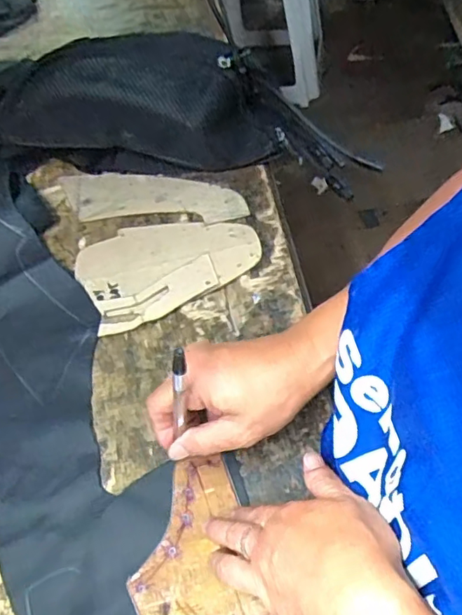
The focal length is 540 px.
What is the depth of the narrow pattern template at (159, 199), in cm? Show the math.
Endpoints: (46, 194), (241, 195)
True size ≈ 19.2 cm
Size in pixels = √((241 − 46)² + (195 − 194)²) = 195 px
Depth = focal length × true size ÷ size in pixels = 540 × 19.2 ÷ 195 = 53.2 cm
